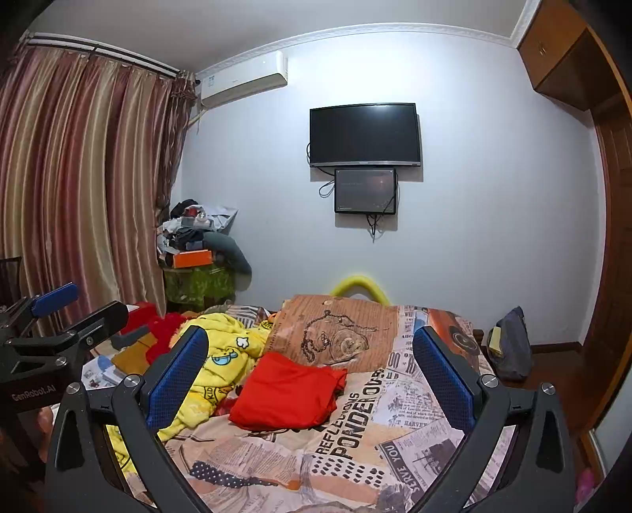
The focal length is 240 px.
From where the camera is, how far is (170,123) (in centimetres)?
160.6

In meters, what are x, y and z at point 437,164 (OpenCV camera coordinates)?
(0.833, -0.633, 1.319)

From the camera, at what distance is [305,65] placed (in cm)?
143.3

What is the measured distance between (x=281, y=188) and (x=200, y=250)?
71.9cm

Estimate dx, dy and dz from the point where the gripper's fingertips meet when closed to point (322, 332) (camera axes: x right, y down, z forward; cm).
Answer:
(4.4, 19.3, 64.3)

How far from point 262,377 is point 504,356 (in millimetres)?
1514

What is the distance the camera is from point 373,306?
0.929 meters

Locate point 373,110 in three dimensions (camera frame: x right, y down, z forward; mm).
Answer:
(421, -979, 1306)

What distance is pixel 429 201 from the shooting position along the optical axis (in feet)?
4.542

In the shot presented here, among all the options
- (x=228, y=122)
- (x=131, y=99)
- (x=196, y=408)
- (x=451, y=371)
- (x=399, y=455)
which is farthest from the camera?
(x=228, y=122)

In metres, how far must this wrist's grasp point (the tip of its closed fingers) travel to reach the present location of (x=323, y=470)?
0.341

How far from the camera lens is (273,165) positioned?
5.492ft

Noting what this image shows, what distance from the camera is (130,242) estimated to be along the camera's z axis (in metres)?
1.413

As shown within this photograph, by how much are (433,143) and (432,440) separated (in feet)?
5.215

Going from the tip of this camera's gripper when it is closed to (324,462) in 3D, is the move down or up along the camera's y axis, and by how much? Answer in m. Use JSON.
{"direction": "down", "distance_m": 0.301}

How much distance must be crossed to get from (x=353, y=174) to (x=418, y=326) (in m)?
1.034

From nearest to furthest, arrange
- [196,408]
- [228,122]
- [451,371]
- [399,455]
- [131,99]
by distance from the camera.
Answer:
[451,371] → [399,455] → [196,408] → [131,99] → [228,122]

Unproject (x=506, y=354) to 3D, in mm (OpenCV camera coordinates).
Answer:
(1281, 593, 1087)

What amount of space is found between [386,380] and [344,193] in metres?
1.198

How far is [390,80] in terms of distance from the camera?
4.189 feet

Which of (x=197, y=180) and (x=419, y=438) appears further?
(x=197, y=180)

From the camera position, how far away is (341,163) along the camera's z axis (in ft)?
4.752

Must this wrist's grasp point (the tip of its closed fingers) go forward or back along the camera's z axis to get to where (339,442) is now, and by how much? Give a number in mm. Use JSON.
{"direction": "forward", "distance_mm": 230}

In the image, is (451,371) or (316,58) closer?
(451,371)

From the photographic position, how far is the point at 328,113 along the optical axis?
1.406 m

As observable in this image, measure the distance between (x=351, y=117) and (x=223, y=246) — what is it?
1.240 metres
